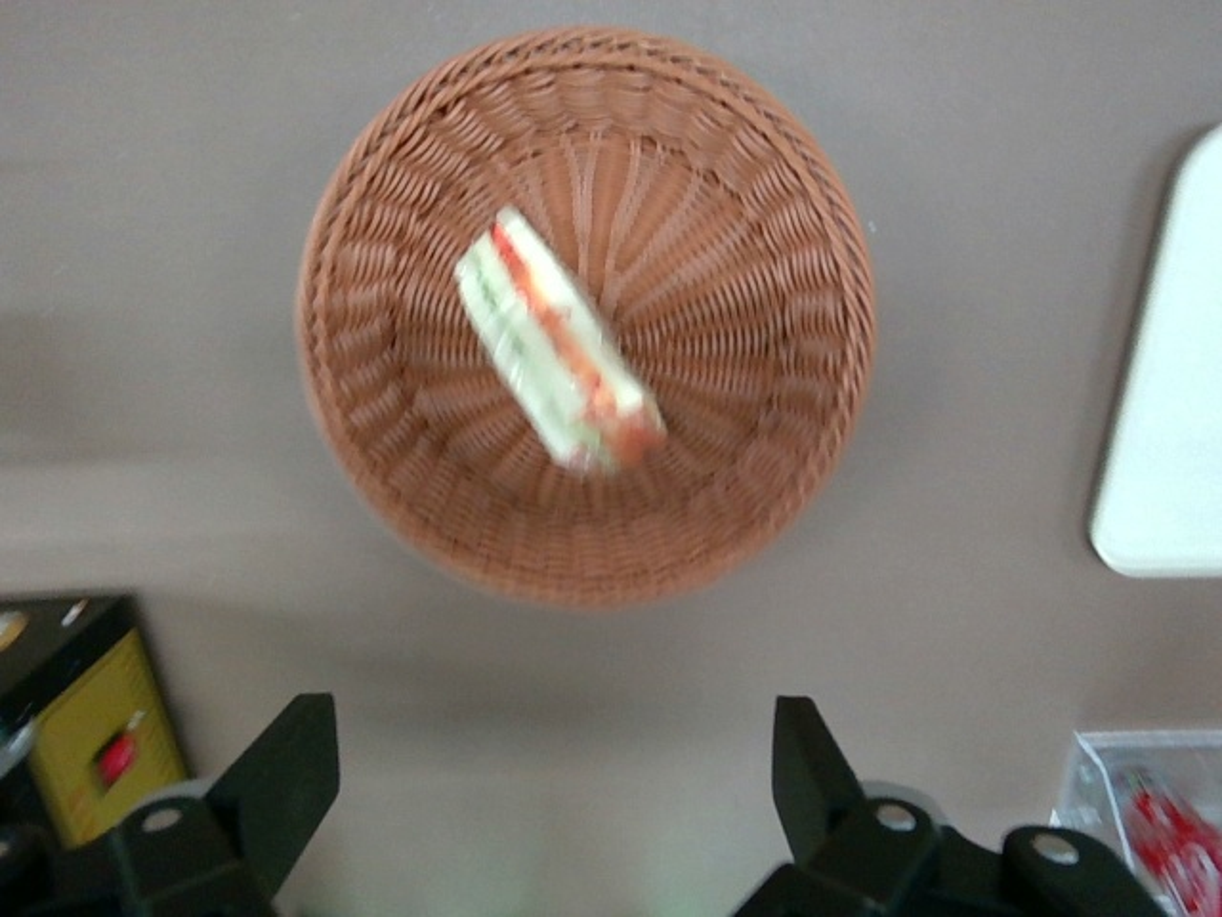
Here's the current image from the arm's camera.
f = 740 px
> Do you know how wide the sandwich located at <558, 344> is?
1: 2 centimetres
2: 10 centimetres
3: 3 centimetres
4: 5 centimetres
4
> How far from the camera would you say the sandwich located at <558, 344> is?
1: 59 centimetres
2: 18 centimetres
3: 107 centimetres
4: 33 centimetres
4
> What distance separates the tray located at <1165, 423> from the camera?
1: 44 centimetres
2: 68 centimetres
3: 164 centimetres
4: 106 centimetres
1
> Compute the depth of the basket located at <764, 440> in camera coordinates.
1: 126 centimetres
2: 216 centimetres
3: 43 centimetres
4: 73 centimetres
3
